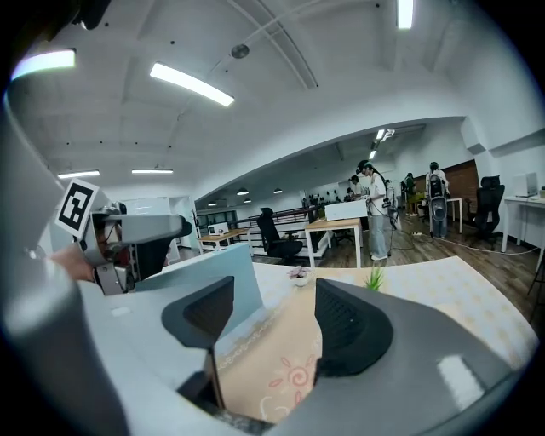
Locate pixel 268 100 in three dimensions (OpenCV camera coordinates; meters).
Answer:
(-0.144, -2.672, 2.343)

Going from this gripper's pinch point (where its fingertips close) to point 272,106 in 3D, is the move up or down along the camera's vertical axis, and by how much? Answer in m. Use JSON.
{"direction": "up", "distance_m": 2.491}

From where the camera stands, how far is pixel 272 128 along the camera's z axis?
2.471 metres

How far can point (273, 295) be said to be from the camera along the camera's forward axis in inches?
18.08

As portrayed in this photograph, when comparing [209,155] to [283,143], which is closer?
[283,143]

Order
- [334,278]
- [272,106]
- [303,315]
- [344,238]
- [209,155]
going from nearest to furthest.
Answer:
[303,315]
[334,278]
[272,106]
[344,238]
[209,155]

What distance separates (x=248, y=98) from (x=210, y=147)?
7.185 feet

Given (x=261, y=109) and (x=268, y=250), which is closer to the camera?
(x=268, y=250)

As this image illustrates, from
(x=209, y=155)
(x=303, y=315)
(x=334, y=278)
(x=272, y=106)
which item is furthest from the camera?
(x=209, y=155)

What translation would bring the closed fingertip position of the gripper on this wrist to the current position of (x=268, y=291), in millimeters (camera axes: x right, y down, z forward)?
(-19, 257, 381)

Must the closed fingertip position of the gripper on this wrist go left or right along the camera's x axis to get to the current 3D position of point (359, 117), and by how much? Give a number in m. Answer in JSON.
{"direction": "right", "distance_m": 1.403}

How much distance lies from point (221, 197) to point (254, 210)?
1602 mm

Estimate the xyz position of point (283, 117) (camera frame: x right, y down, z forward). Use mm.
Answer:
(170, -2063, 2293)

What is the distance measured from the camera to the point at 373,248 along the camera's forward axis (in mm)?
1775

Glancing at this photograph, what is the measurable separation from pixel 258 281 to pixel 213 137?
4214 mm

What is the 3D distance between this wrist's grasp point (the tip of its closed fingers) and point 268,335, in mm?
315

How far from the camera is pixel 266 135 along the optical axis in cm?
258.1

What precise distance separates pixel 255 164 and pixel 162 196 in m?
3.808

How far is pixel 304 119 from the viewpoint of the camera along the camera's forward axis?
6.844 feet

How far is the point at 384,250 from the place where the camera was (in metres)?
1.666

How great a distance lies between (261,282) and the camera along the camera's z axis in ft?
1.887

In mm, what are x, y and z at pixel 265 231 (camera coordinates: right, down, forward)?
(-157, 233, 2062)

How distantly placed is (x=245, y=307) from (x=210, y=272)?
0.569 ft

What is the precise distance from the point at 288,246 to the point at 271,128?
2.472 meters

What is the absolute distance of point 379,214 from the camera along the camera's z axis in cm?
168.7

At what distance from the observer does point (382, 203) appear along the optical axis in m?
1.646

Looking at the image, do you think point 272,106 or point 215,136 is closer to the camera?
point 272,106
